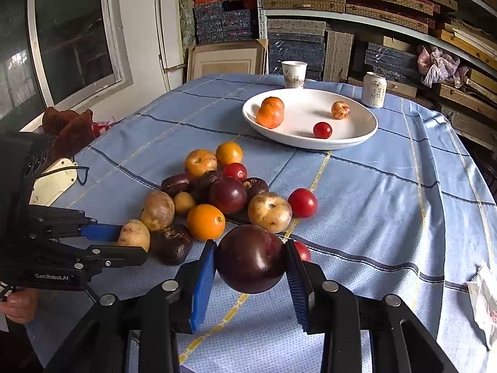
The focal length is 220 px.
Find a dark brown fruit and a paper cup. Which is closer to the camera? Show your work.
Dark brown fruit: pixel (249, 256), depth ≈ 10.3 cm
Paper cup: pixel (293, 69), depth ≈ 51.4 cm
Comparison: 10.3 < 51.4
Answer: dark brown fruit
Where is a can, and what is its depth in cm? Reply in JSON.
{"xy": [373, 93], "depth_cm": 44.6}
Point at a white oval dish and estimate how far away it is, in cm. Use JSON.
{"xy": [307, 107], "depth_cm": 44.6}
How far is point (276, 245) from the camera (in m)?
0.112
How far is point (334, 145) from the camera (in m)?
0.290
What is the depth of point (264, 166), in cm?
30.3
